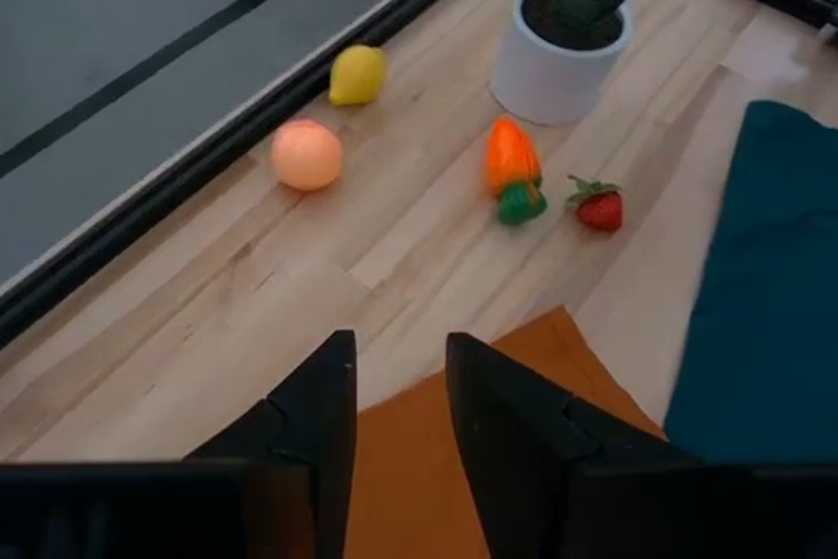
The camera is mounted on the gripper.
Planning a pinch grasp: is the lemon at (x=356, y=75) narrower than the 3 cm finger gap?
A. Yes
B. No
B
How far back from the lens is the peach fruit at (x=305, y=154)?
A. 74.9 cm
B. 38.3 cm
B
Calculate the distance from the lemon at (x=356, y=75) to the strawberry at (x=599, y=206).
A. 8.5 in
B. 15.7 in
A
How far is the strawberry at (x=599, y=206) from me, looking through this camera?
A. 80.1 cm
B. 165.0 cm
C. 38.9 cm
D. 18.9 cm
C
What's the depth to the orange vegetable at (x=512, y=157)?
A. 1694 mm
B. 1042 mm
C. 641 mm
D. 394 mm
D
